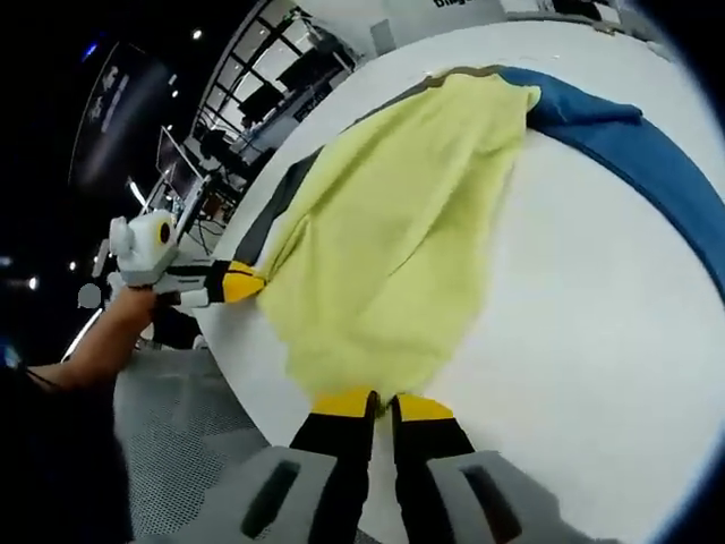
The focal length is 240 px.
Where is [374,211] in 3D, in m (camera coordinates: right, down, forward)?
(-0.002, -0.059, 0.189)

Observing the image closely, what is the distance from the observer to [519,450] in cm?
7.5

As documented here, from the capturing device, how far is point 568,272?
0.311 feet

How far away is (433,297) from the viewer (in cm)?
13.2

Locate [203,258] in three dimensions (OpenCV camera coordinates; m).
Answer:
(-0.214, -0.031, 0.236)

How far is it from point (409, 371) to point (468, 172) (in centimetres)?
13.8

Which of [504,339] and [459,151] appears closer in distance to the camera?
[504,339]

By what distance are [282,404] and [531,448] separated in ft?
0.58

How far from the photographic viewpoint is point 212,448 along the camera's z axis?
152 millimetres

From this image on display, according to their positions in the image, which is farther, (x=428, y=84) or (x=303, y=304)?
(x=428, y=84)

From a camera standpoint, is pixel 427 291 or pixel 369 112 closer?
pixel 427 291

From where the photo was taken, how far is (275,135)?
1.83 metres

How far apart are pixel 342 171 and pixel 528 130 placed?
0.628 ft

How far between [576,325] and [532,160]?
12.0 cm

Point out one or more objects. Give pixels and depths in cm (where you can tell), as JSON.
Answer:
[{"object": "chair", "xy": [170, 453]}, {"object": "yellow garment", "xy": [397, 238], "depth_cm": 16.4}, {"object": "blue sleeve", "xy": [646, 159]}]

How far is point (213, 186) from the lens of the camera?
0.57m

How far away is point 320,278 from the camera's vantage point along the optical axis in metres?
0.20

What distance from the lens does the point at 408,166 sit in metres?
0.19
